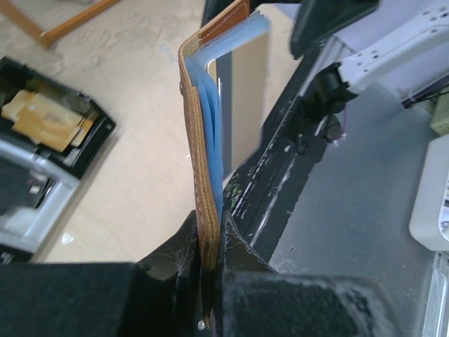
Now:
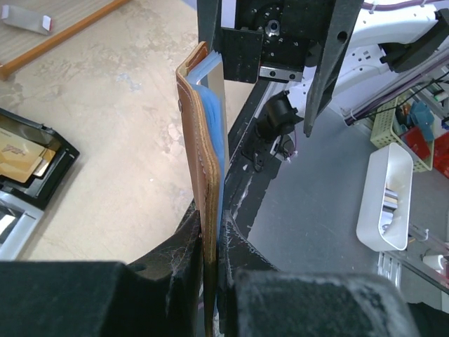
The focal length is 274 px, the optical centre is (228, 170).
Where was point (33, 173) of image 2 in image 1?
[71, 143]
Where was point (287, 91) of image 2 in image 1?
[339, 63]
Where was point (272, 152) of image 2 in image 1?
[317, 135]
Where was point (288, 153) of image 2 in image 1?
[336, 135]
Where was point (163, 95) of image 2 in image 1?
hidden
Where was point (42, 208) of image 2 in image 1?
[78, 177]
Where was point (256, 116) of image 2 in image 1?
[301, 94]
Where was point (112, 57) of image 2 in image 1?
[152, 28]
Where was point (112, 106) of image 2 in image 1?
[150, 78]
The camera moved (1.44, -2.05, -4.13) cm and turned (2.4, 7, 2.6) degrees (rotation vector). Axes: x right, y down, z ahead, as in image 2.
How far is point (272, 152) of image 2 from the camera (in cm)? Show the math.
Match in image 1: (317, 135)
Lens distortion: small
With the camera's turn undone = (317, 135) rotated by (-2.4, -7, -2.6) degrees = (280, 144)
Parallax in x = 280 - 272 = 8 px, too small to triangulate
Depth by eye ≈ 72.8 cm
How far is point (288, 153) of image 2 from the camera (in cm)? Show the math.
Match in image 1: (336, 135)
Lens distortion: small
With the camera's turn undone = (336, 135) rotated by (-2.4, -7, -2.6) degrees = (297, 144)
Parallax in x = 297 - 288 = 9 px, too small to triangulate
Depth by eye ≈ 74.2 cm
